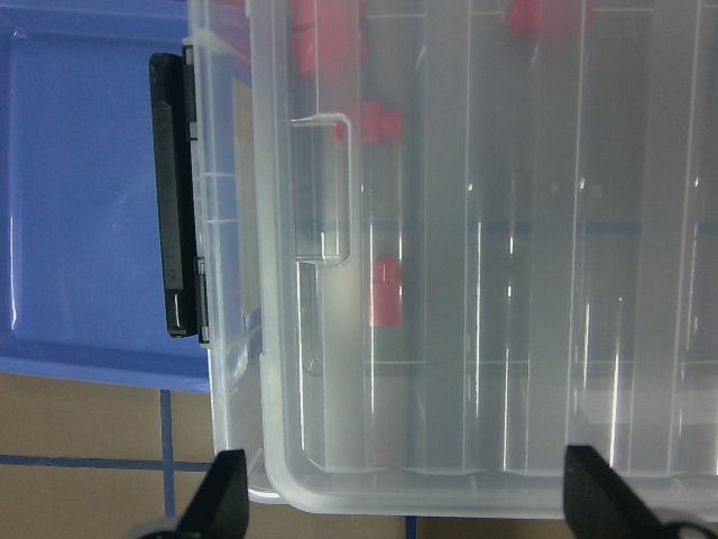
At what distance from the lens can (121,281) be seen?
0.483 metres

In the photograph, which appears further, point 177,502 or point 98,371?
point 177,502

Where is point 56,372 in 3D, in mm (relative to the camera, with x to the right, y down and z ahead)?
(-278, 91, 473)

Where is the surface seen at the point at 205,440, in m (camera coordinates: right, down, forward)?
(-0.151, 0.164, 0.503)

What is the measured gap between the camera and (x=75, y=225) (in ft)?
1.569

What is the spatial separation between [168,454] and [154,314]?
0.457 ft

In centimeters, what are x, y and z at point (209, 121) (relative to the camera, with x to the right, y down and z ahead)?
(-8.6, -8.5, 29.4)

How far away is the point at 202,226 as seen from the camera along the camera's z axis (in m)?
0.311

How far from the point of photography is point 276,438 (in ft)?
0.933

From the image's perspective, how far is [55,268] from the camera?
0.484 metres

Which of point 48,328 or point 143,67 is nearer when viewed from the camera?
point 143,67

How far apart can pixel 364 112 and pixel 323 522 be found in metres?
0.406

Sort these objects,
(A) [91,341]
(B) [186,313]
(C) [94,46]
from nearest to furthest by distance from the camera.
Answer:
(B) [186,313] → (C) [94,46] → (A) [91,341]

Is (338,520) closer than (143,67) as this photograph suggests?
No

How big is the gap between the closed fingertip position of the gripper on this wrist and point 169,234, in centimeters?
22.8

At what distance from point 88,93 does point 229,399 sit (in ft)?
1.050

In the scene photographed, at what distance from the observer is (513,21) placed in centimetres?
25.1

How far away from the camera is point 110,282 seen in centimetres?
48.3

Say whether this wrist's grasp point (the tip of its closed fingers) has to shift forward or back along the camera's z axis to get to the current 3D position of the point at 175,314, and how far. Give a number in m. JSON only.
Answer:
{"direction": "forward", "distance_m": 0.174}

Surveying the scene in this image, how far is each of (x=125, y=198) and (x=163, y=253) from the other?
177 millimetres

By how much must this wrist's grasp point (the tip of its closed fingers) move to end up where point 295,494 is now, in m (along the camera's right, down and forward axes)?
(-0.049, 0.065, 0.126)

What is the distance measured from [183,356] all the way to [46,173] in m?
0.208

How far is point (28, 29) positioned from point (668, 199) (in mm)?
517

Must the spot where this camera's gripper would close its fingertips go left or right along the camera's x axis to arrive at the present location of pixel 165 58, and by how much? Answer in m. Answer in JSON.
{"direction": "left", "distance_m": 0.130}

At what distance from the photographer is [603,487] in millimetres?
121

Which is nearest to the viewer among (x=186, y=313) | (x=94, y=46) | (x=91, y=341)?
(x=186, y=313)

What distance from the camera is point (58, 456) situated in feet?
1.686
